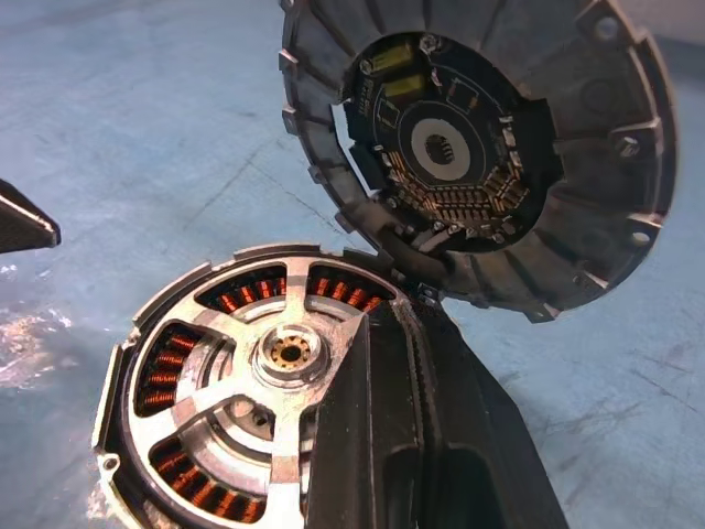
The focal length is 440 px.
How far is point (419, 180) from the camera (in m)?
0.10
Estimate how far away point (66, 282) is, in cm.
18.4
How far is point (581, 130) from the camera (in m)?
0.07
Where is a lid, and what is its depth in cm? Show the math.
Location: (502, 165)
Endpoints: (311, 160), (675, 160)
Span in pixels = 675 - 311 = 364 px
Physical span: about 7.6 cm
Distance = focal length * physical span / span in pixels = 440 * 7.6 / 364 = 9.2 cm
